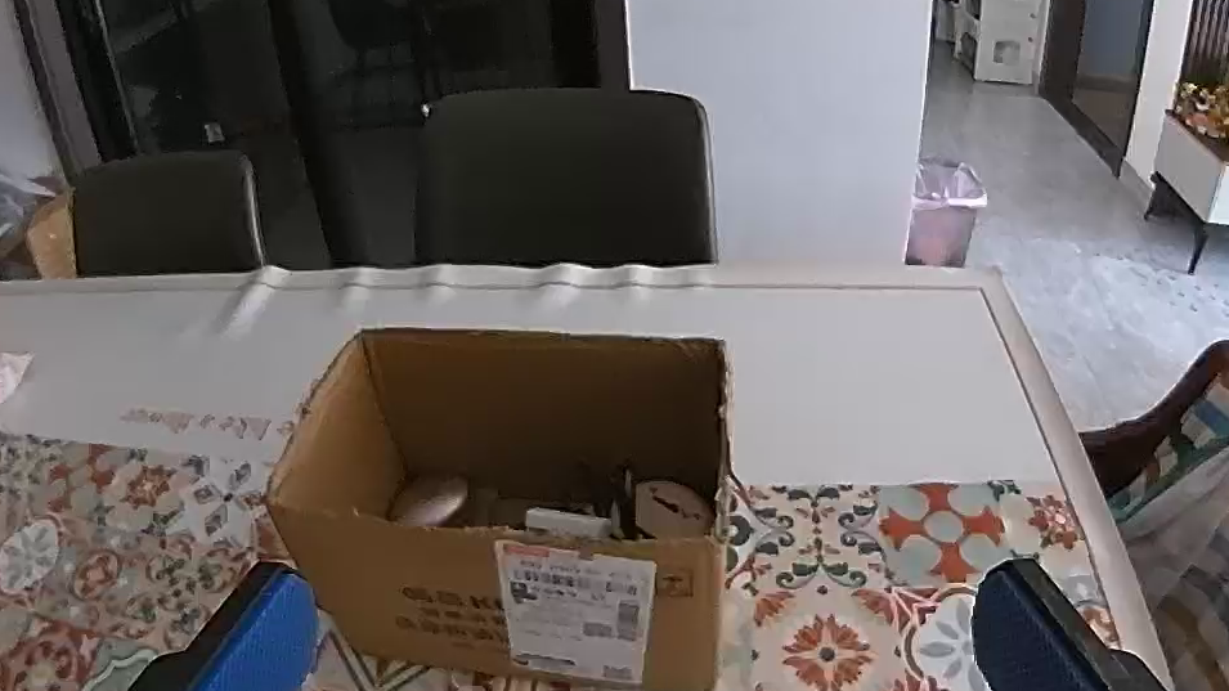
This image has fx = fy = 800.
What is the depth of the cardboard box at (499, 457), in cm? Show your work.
True span ≈ 19.9 cm
Edge pixels: (490, 671), (505, 332)
Span in pixels = √((505 − 490)² + (671 − 332)²) = 339 px
Distance = focal length × true span / span in pixels = 800 × 19.9 / 339 = 47.0 cm
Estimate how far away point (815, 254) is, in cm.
171.5
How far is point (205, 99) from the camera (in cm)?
175.2
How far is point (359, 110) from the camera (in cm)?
169.9
